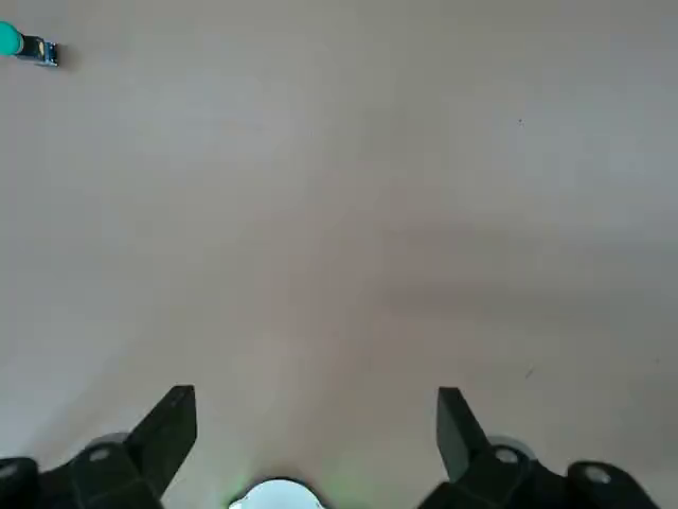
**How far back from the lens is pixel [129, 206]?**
0.624 m

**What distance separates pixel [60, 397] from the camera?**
0.698 m

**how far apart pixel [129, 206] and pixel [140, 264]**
0.092 m

